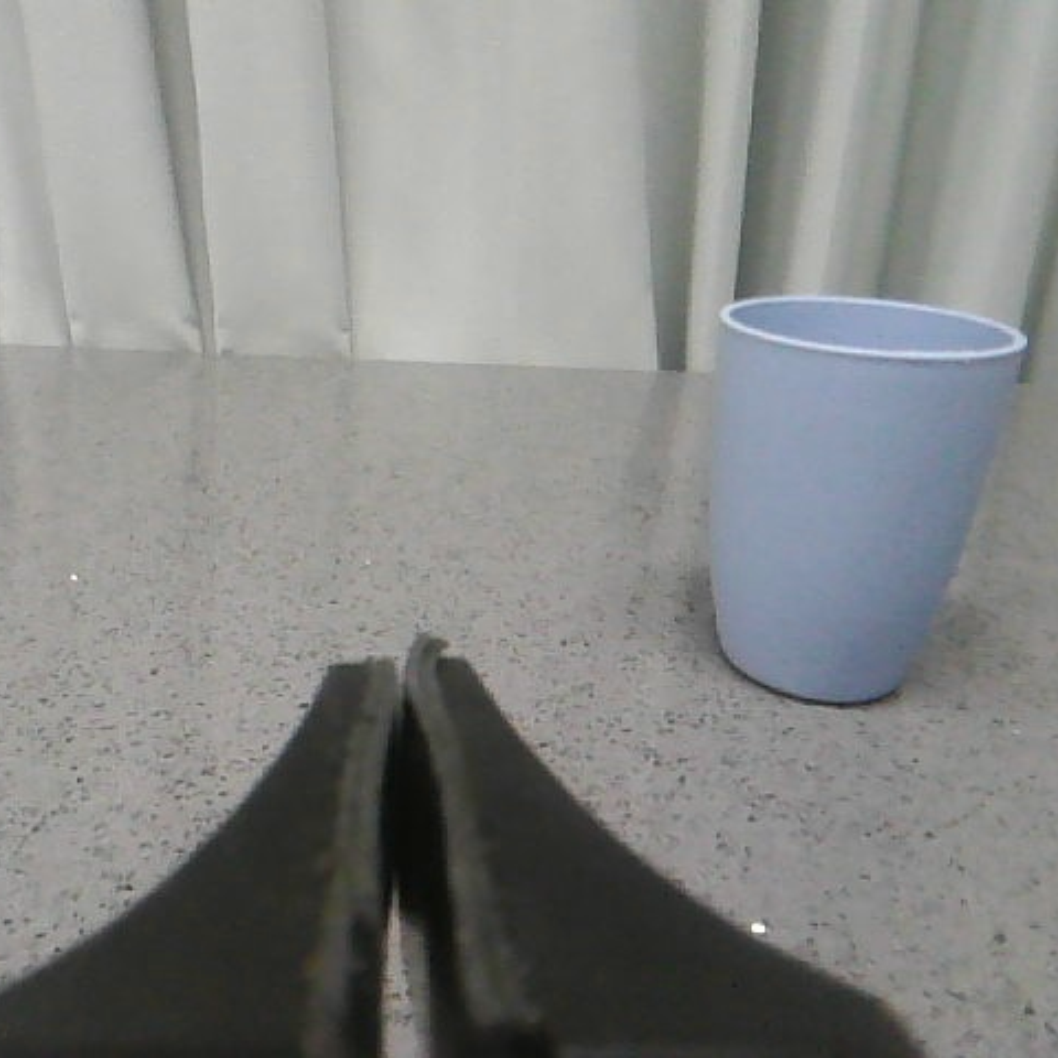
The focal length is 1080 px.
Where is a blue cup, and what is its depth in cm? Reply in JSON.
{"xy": [856, 494], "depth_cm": 28.1}
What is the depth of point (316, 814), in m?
0.081
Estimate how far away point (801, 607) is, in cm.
30.2
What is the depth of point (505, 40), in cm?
62.6
